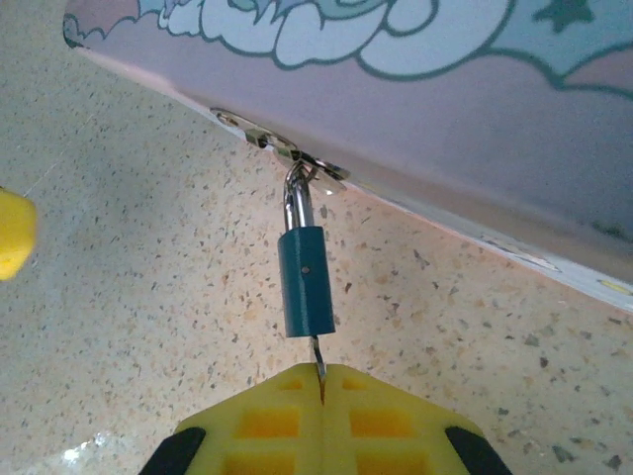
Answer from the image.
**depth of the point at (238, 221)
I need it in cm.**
16.4 centimeters

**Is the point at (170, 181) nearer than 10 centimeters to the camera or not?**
no

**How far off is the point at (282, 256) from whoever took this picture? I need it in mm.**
89 millimeters

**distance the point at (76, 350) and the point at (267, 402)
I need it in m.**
0.185 meters

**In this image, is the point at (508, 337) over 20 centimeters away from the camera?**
no

